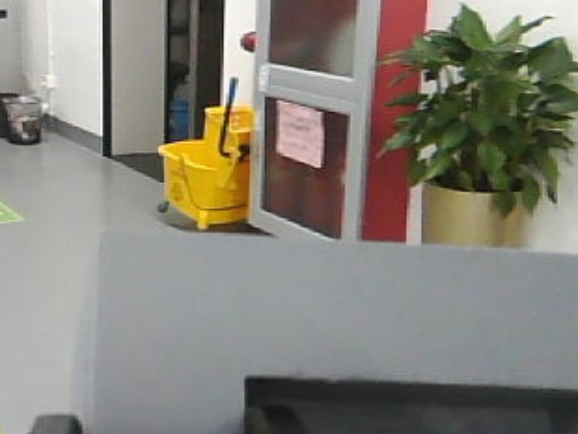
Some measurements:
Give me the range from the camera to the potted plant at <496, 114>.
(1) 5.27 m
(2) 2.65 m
(2) 2.65 m
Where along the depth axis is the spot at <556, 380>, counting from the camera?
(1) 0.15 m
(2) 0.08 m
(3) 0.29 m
(1) 0.15 m
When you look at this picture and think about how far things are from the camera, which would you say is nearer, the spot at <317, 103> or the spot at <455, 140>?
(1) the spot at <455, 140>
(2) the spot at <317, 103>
(1) the spot at <455, 140>
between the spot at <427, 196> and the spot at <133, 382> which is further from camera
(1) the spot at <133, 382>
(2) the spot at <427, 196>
(2) the spot at <427, 196>
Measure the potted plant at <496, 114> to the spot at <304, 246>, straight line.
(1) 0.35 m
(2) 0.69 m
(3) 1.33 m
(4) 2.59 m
(4) 2.59 m
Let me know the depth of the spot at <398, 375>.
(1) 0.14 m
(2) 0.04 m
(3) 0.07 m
(1) 0.14 m
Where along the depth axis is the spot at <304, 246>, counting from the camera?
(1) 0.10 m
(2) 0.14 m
(2) 0.14 m
